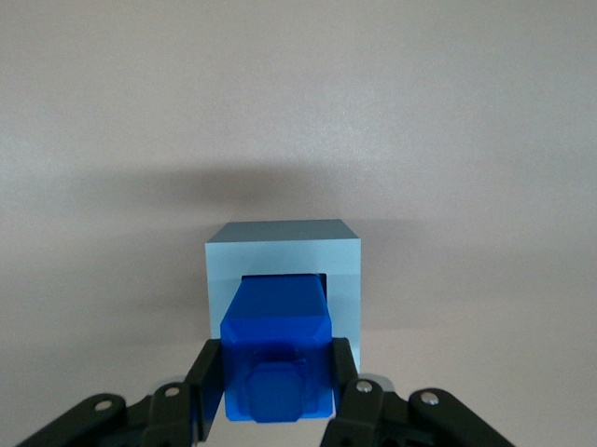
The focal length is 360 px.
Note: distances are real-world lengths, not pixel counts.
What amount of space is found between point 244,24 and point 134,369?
289 mm

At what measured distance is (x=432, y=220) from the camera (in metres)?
0.29

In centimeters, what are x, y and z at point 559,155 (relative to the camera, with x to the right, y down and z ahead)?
(20.7, -5.6, 28.7)

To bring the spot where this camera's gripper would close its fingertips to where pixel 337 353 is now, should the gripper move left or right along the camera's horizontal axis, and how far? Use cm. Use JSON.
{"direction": "right", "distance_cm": 2.2}

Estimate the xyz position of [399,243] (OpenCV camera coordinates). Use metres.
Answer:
(0.079, 0.016, 0.292)

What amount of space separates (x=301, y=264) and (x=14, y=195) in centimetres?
23.4

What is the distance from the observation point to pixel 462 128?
280 mm

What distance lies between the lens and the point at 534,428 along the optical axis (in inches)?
12.77

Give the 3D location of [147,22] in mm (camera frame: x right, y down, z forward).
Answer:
(-112, -147, 259)

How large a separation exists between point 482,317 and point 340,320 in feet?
0.52

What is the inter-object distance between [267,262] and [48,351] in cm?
22.3

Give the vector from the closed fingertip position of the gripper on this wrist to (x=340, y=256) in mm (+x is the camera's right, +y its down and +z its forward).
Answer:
(32, -34, 57)

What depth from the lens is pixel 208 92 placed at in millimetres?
268

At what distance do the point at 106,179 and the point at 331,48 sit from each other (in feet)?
0.65

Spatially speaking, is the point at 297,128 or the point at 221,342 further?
the point at 297,128

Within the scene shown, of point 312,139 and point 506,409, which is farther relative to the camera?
point 506,409

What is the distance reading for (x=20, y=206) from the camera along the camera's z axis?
27.5cm

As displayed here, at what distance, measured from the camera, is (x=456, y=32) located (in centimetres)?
26.9

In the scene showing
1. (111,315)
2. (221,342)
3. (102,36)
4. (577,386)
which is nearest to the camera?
(221,342)

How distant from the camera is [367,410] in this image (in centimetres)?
9.4

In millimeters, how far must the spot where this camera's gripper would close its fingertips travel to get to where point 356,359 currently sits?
79

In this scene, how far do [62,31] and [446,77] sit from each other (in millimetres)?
285

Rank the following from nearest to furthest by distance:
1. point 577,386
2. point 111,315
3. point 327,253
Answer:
point 327,253
point 111,315
point 577,386

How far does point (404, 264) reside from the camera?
0.29 meters

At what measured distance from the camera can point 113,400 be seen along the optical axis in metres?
0.10

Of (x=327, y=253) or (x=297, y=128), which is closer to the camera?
(x=327, y=253)

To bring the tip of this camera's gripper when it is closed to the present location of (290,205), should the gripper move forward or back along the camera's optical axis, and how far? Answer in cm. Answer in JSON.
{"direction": "forward", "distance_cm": 12.9}
